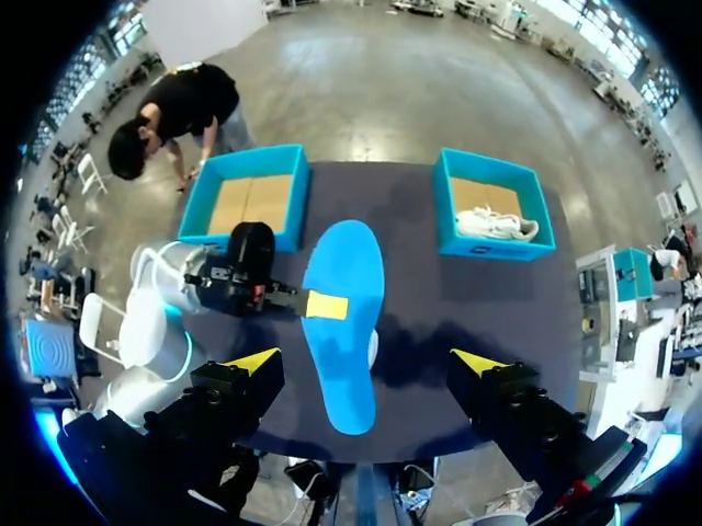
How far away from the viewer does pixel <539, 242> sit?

It's about 60.6cm away.

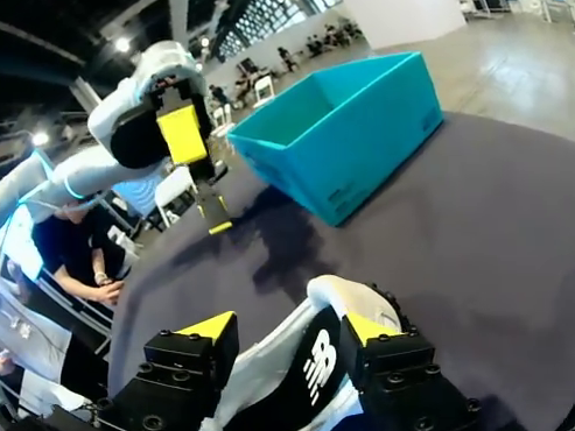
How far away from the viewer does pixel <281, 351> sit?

It's about 17.1cm away.

